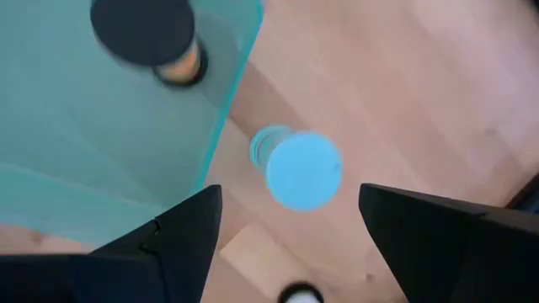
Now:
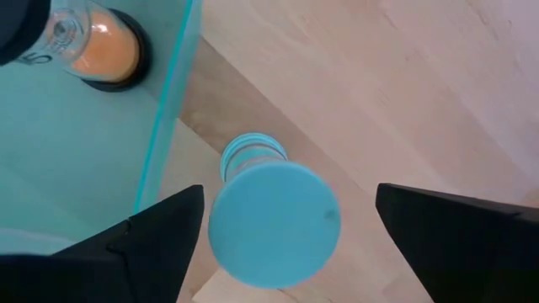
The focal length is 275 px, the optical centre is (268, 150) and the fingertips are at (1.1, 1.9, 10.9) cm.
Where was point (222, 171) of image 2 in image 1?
[252, 152]
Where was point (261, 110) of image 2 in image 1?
[282, 109]
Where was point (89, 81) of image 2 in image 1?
[164, 81]
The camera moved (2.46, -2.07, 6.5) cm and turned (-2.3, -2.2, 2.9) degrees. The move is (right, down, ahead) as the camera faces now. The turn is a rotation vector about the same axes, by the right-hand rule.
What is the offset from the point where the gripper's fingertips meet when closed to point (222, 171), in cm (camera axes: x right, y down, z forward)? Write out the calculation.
In image 1: (252, 152)
Lens distortion: small
Corrected for the turn = (252, 152) rotated by (2.3, 2.2, -2.9) degrees = (262, 142)
Shift in x = 262 - 222 = 40 px
Pixels from centre = 262 - 268 = -6 px
Depth = (focal length * move right - pixels from centre * move ahead) / shift = (275 * 2.46 - (-6) * 6.5) / 40 = (676.5 - (-39)) / 40 = 715.5 / 40 = 17.9 cm
Right of the camera = (x - centre x) * depth / focal length = (222 - 268) * 17.9 / 275 = -3.0 cm
Down from the camera = (y - centre y) * depth / focal length = (171 - 150) * 17.9 / 275 = 1.4 cm
From the fingertips = (right, down, depth) - fingertips = (-3.0, 1.4, 17.9) - (1.1, 1.9, 10.9) = (-4.1, -0.5, 7.0) cm
Between the fingers? no
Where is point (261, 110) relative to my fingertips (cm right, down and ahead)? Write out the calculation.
In image 1: (282, 109)
Lens distortion: small
Corrected for the turn = (282, 109) rotated by (2.3, 2.2, -2.9) degrees = (290, 97)
Shift in x = 290 - 261 = 29 px
Pixels from centre = 290 - 268 = 22 px
Depth = (focal length * move right - pixels from centre * move ahead) / shift = (275 * 2.46 - 22 * 6.5) / 29 = (676.5 - 143) / 29 = 533.5 / 29 = 18.4 cm
Right of the camera = (x - centre x) * depth / focal length = (261 - 268) * 18.4 / 275 = -0.5 cm
Down from the camera = (y - centre y) * depth / focal length = (110 - 150) * 18.4 / 275 = -2.7 cm
From the fingertips = (right, down, depth) - fingertips = (-0.5, -2.7, 18.4) - (1.1, 1.9, 10.9) = (-1.6, -4.6, 7.5) cm
Between the fingers? no
